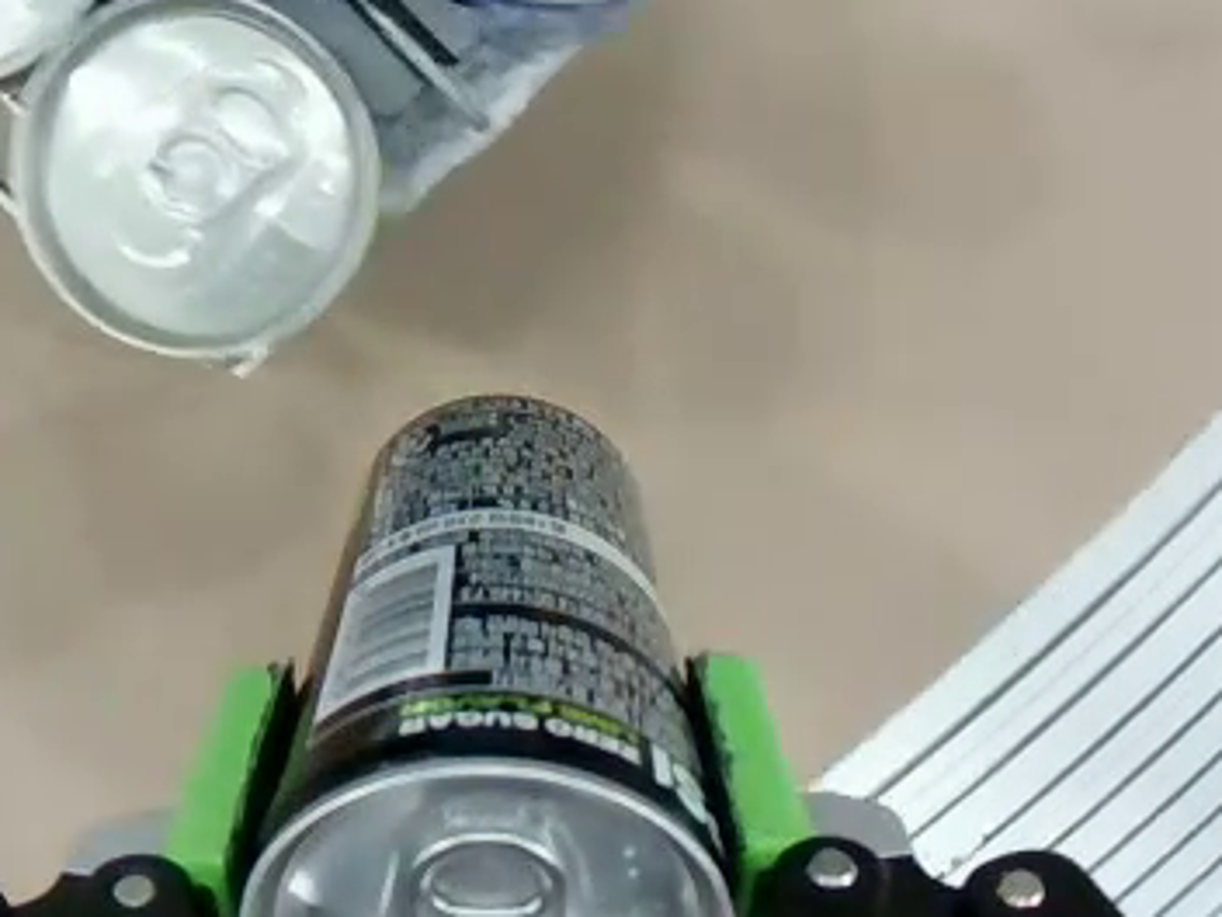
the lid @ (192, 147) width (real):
53 millimeters
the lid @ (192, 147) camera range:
172 millimeters
